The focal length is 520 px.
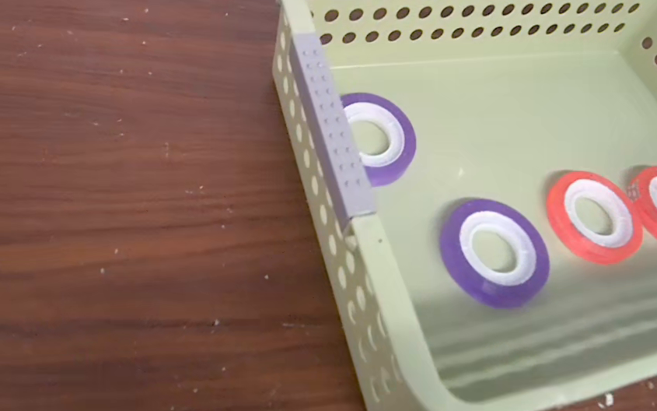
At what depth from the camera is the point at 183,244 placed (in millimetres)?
244

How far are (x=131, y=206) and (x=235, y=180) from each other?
0.051 meters

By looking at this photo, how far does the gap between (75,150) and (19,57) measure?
0.219 feet

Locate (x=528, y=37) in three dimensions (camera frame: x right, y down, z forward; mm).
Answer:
(138, -109, 359)

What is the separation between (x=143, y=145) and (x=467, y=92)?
0.662 feet

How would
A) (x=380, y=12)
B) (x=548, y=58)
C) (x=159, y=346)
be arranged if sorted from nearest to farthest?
1. (x=159, y=346)
2. (x=380, y=12)
3. (x=548, y=58)

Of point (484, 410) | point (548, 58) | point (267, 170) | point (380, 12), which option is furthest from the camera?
point (548, 58)

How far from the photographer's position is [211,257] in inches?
9.65

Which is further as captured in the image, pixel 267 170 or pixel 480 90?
pixel 480 90

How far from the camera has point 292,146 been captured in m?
0.285

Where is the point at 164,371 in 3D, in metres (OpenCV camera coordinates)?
(-0.067, 0.062, 0.218)

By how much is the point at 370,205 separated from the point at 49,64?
8.06 inches

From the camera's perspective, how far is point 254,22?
12.75 inches

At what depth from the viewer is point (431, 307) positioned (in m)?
0.259

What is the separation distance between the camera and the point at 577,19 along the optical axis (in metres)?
0.359

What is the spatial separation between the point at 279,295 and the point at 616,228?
0.649 ft

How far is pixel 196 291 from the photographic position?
23.6 cm

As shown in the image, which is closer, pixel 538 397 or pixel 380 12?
pixel 538 397

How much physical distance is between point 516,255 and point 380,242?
0.449 feet

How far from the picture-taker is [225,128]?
0.920ft

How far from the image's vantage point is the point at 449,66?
34.4 cm

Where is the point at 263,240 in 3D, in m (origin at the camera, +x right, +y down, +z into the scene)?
(-0.032, 0.015, 0.255)

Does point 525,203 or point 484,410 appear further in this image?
point 525,203
